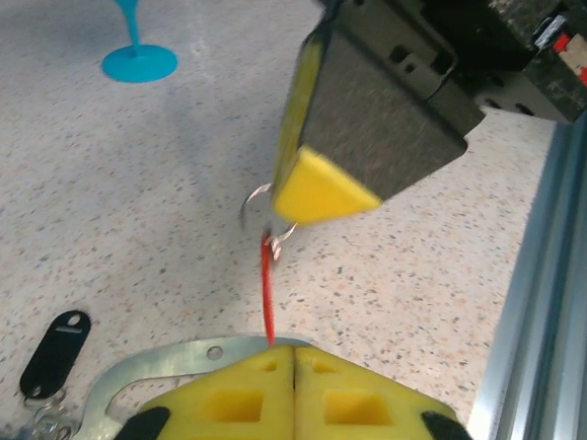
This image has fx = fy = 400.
the point at <58, 417> depth value:
7.3 in
farther item, the point at <283, 124> vs the point at <77, 380>:
the point at <77, 380>
the point at <263, 8> depth value:
20.0 in
